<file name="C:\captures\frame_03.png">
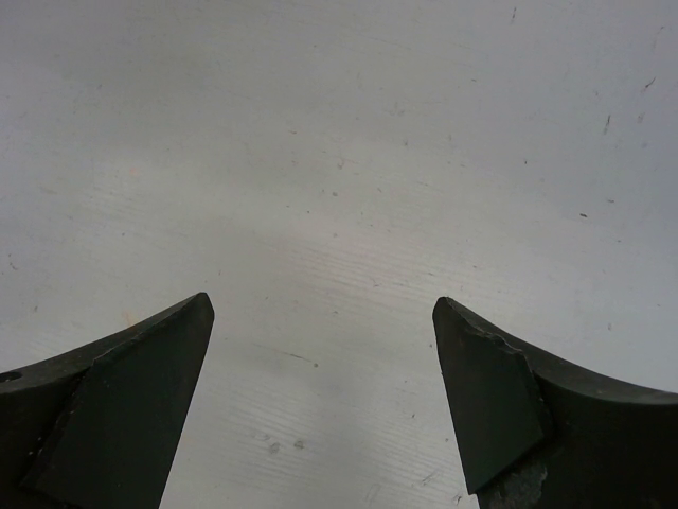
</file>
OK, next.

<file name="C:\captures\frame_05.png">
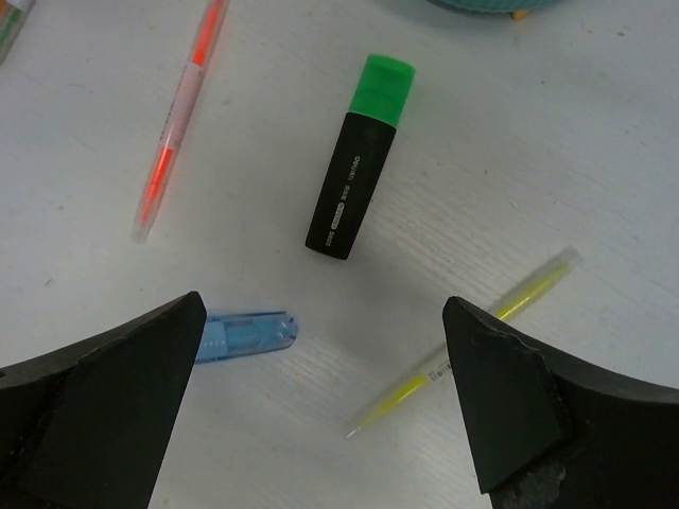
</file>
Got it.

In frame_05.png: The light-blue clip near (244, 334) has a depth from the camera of twenty-two centimetres.
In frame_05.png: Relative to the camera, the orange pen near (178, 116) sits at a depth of twenty-three centimetres.
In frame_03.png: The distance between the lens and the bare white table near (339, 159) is twenty-eight centimetres.
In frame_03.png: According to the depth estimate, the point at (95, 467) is eight centimetres from the camera.
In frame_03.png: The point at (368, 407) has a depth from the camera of twenty-five centimetres.
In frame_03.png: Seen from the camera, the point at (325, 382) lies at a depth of twenty-six centimetres.
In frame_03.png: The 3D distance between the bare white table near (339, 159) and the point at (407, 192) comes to five centimetres.
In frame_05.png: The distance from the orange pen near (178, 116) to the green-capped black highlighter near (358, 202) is eleven centimetres.
